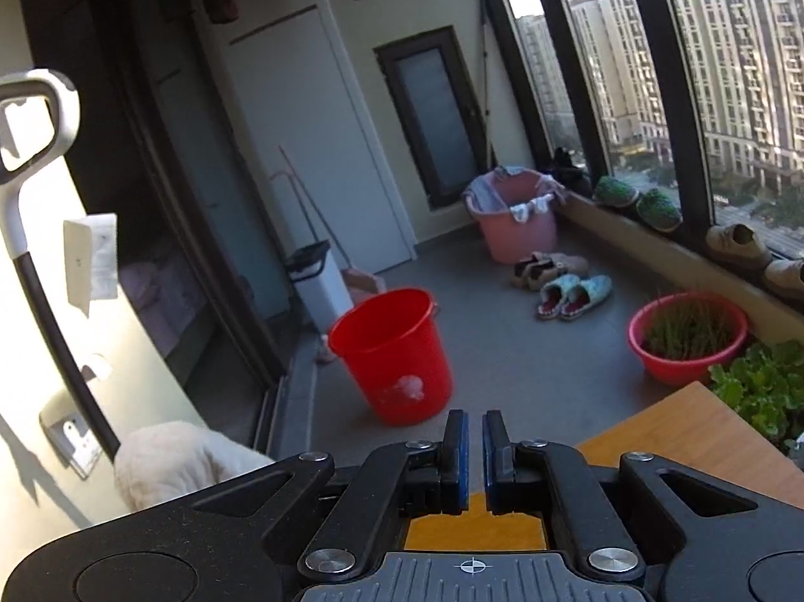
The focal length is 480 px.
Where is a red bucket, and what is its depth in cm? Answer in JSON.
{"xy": [392, 357], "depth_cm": 128.9}
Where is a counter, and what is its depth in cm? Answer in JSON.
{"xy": [694, 446], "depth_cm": 44.5}
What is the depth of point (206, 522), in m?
0.064
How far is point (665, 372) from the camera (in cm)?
116.4
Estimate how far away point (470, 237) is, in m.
2.605
